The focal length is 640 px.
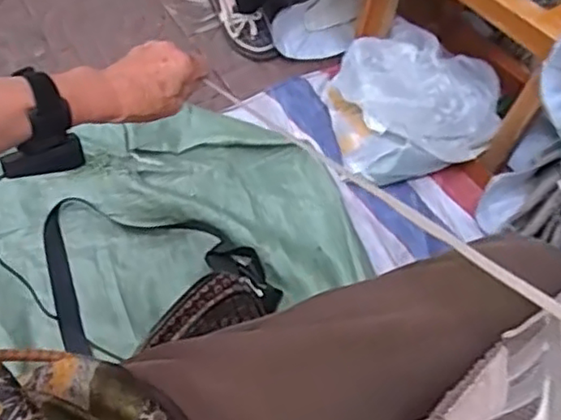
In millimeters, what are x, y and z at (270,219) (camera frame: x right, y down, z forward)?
(-19, 9, 970)

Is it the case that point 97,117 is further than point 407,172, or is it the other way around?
point 407,172

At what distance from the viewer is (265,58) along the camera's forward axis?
1.149 metres

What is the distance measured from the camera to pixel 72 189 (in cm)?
95.5

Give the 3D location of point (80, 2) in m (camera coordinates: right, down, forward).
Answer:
(-0.410, -0.426, 1.216)

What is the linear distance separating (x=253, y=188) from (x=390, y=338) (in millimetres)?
570

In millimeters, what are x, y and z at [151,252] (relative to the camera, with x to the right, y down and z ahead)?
(-193, 59, 944)

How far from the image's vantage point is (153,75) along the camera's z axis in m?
0.540

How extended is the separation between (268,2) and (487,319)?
815 mm

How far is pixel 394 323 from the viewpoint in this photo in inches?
18.30

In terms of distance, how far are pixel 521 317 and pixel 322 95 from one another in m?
0.715

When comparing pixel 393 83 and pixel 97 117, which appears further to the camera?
pixel 393 83

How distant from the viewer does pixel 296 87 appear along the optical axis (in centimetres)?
112.0

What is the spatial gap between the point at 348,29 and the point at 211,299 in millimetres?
600

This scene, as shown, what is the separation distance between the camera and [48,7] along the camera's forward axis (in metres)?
1.196

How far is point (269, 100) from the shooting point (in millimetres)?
1094

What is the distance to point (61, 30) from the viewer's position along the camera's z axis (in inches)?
45.60

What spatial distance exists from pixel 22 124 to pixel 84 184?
49.9 centimetres

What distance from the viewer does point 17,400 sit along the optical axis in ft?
0.896

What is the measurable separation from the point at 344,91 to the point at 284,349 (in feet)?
2.018
